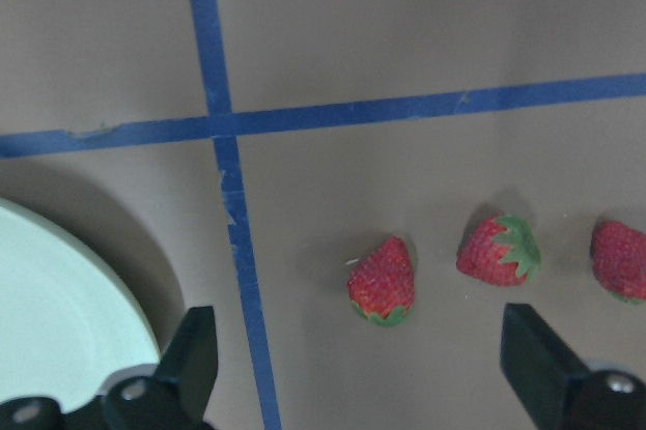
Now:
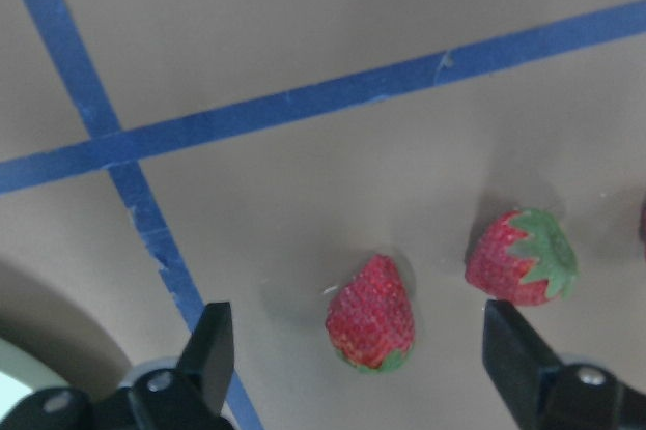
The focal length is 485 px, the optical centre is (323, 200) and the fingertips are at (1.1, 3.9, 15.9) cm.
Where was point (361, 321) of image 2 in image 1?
[378, 279]
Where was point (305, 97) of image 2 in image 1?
[363, 109]
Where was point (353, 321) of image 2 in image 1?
[371, 279]
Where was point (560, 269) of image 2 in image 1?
[527, 257]
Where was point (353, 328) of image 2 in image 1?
[371, 285]
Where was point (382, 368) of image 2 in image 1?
[388, 319]
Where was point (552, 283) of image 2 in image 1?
[520, 265]
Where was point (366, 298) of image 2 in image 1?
[383, 265]
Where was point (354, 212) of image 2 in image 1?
[382, 201]
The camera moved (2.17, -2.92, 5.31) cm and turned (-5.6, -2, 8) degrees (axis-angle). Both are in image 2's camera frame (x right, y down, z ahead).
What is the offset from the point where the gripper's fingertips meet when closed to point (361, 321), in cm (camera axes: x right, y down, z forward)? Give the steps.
Match in image 1: (378, 279)
Lens distortion: small
With the camera's turn undone = (378, 279) rotated by (5.6, 2, -8) degrees = (402, 222)
Parallax in y = 222 - 321 = -99 px
Pixels from centre = 222 - 200 = 22 px
Depth = (focal length * move down - pixels from centre * move ahead) / parallax = (485 * (-2.92) - 22 * 5.31) / (-99) = (-1416.2 - 116.82) / (-99) = -1533.02 / (-99) = 15.5 cm
Right of the camera = (x - centre x) * depth / focal length = (361 - 323) * 15.5 / 485 = 1.2 cm
Down from the camera = (y - centre y) * depth / focal length = (321 - 200) * 15.5 / 485 = 3.9 cm
Offset = (right, down, depth) - fingertips = (1.2, 3.9, 15.5) - (1.1, 3.9, 15.9) = (0.1, 0.0, -0.4) cm
Between the fingers? yes
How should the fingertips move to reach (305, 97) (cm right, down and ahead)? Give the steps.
Match in image 1: (363, 109)
Lens distortion: small
With the camera's turn undone = (363, 109) rotated by (5.6, 2, -8) degrees = (364, 53)
Parallax in x = 364 - 305 = 59 px
Pixels from centre = 364 - 323 = 41 px
Depth = (focal length * move right - pixels from centre * move ahead) / parallax = (485 * 2.17 - 41 * 5.31) / 59 = (1052.45 - 217.71) / 59 = 834.74 / 59 = 14.1 cm
Right of the camera = (x - centre x) * depth / focal length = (305 - 323) * 14.1 / 485 = -0.5 cm
Down from the camera = (y - centre y) * depth / focal length = (97 - 200) * 14.1 / 485 = -3.0 cm
Offset = (right, down, depth) - fingertips = (-0.5, -3.0, 14.1) - (1.1, 3.9, 15.9) = (-1.6, -6.9, -1.8) cm
Between the fingers? no
